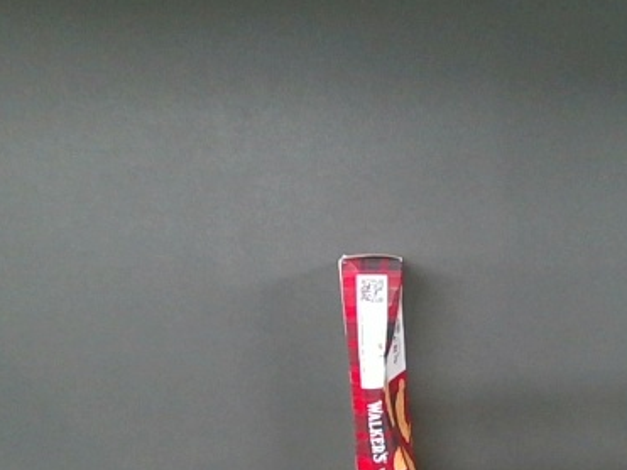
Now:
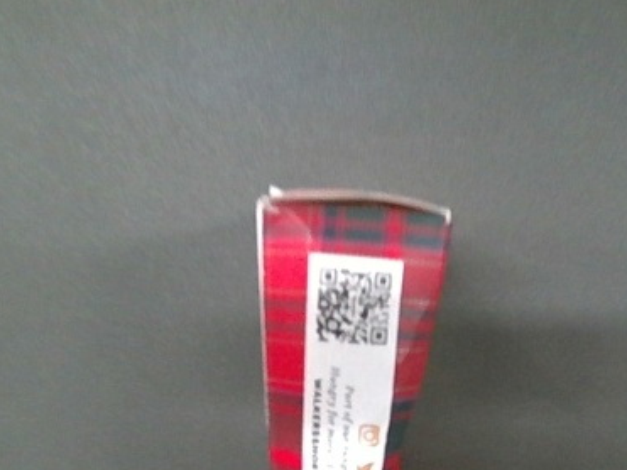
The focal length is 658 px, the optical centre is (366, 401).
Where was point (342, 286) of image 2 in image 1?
[367, 284]
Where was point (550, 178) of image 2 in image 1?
[464, 235]
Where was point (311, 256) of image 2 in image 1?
[357, 275]
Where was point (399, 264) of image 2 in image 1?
[386, 276]
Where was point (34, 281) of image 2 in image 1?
[235, 299]
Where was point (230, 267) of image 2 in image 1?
[322, 287]
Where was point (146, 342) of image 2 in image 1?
[285, 324]
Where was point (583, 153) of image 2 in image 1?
[478, 223]
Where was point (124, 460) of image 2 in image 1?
[276, 381]
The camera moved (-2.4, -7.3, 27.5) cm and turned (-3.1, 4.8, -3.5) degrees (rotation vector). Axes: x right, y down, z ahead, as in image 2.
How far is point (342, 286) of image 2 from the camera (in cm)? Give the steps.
In image 1: (367, 284)
Lens distortion: small
Without the rotation = (367, 284) rotated by (3.1, -4.8, 3.5) degrees = (320, 245)
Shift in y = 245 - 286 = -41 px
Pixels from centre = 245 - 401 = -156 px
Depth = (focal length * move down - pixels from centre * move ahead) / shift = (658 * (-7.3) - (-156) * 27.5) / (-41) = (-4803.4 - (-4290)) / (-41) = -513.4 / (-41) = 12.5 cm
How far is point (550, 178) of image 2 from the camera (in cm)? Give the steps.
In image 1: (464, 235)
Lens distortion: small
Without the rotation = (464, 235) rotated by (3.1, -4.8, 3.5) degrees = (420, 203)
Shift in x = 420 - 550 = -130 px
Pixels from centre = 420 - 366 = 54 px
Depth = (focal length * move right - pixels from centre * move ahead) / shift = (658 * (-2.4) - 54 * 27.5) / (-130) = (-1579.2 - 1485) / (-130) = -3064.2 / (-130) = 23.6 cm
